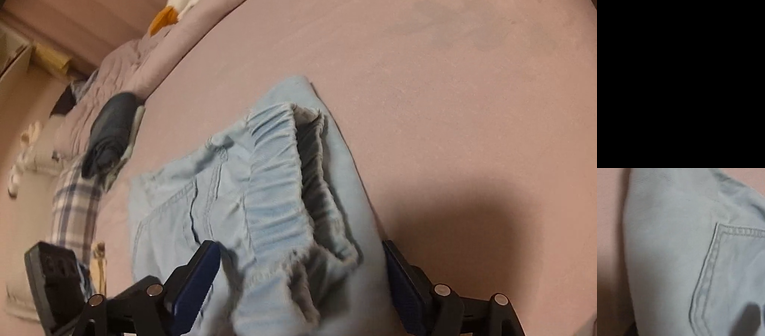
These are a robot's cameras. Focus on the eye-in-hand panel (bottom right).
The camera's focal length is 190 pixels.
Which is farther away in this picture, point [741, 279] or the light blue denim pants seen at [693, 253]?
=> point [741, 279]
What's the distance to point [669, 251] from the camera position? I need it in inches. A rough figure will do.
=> 3 inches
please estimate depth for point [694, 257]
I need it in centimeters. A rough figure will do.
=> 9 centimeters
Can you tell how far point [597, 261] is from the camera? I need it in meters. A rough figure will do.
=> 0.11 meters
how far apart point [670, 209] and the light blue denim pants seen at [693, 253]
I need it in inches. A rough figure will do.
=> 1 inch
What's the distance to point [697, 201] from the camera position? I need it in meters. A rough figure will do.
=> 0.11 meters
